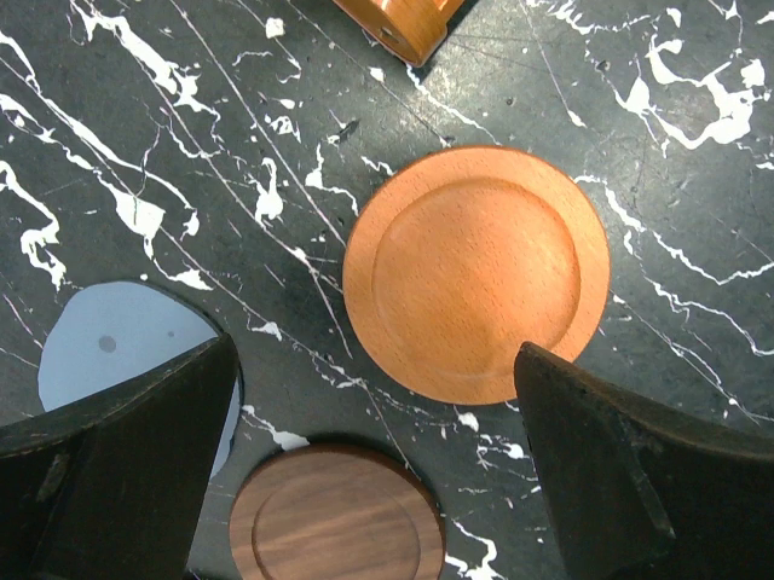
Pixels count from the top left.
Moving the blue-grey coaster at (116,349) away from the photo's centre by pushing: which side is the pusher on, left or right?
Right.
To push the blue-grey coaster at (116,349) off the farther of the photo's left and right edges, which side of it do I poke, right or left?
Left.
